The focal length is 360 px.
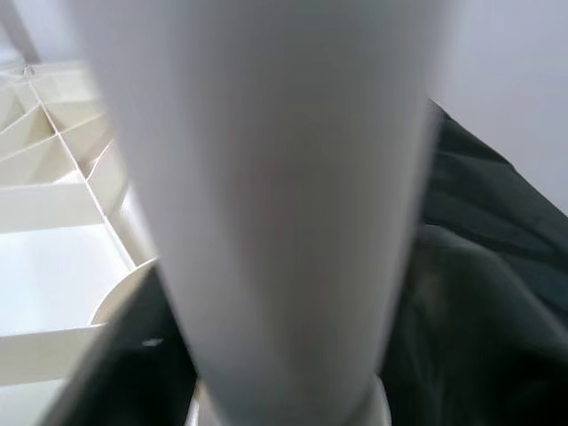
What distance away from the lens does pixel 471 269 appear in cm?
6.4

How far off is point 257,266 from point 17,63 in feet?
1.939

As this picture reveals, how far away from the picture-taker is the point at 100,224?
250mm

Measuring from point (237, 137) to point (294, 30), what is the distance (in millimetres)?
16

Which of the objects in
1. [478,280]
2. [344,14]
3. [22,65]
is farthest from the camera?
[22,65]

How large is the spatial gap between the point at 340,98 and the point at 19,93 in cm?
53.6

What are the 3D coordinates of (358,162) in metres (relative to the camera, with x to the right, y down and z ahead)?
(0.011, -0.006, 0.051)

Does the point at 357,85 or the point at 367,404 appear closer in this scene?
the point at 357,85

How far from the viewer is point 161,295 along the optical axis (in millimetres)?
63

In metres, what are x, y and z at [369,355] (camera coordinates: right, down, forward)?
(0.016, 0.027, 0.065)

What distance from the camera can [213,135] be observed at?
5.1cm

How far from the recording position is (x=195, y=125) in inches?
2.01

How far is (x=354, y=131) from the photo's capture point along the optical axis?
0.049m

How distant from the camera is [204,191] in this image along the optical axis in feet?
0.181

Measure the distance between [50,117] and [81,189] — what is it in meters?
0.210

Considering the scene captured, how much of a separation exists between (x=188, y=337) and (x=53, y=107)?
0.466 meters

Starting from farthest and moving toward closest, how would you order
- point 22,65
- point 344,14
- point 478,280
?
point 22,65, point 478,280, point 344,14

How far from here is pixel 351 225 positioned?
0.055 metres

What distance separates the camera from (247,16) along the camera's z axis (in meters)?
0.043

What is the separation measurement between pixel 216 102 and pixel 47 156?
0.353 meters

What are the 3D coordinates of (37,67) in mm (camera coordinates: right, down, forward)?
(-331, -190, 485)

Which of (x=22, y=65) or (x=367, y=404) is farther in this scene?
(x=22, y=65)
